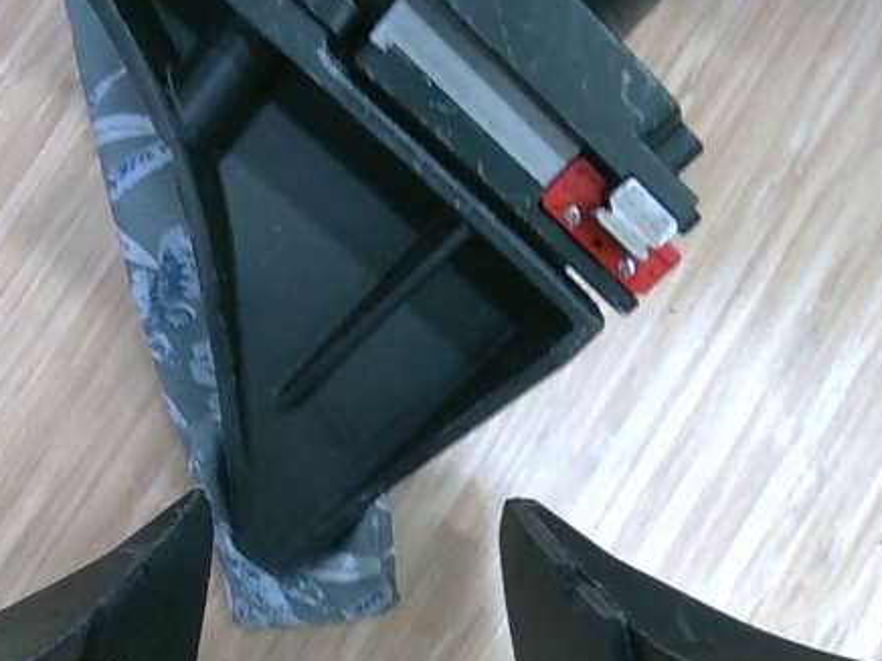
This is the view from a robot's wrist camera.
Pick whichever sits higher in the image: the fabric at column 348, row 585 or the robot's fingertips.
The robot's fingertips
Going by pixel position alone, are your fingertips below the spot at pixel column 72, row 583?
No
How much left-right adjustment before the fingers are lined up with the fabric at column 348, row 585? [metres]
Left: 0.003 m
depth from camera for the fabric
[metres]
0.158 m
